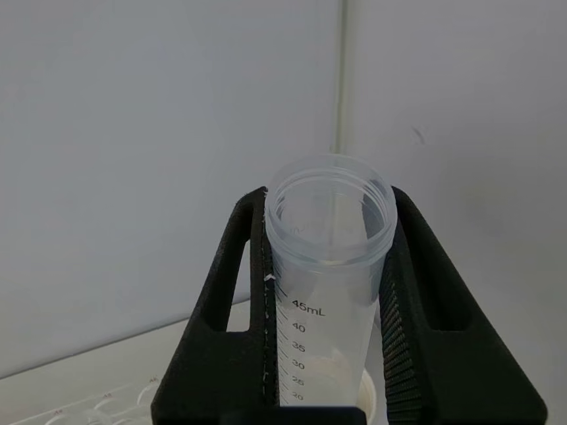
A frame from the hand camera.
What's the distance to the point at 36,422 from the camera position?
approx. 36.6 centimeters

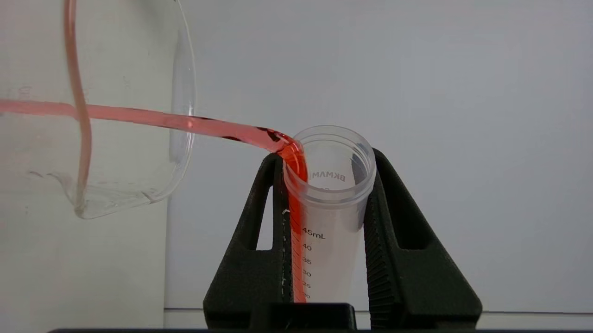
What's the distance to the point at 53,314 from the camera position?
approx. 18.6 centimeters

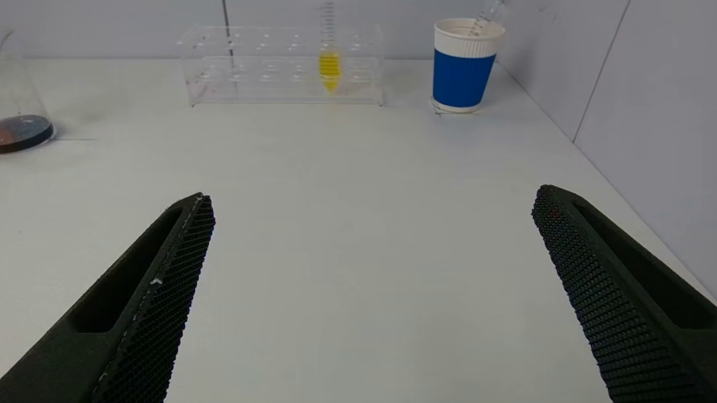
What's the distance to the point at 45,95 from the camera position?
approx. 52.9 centimeters

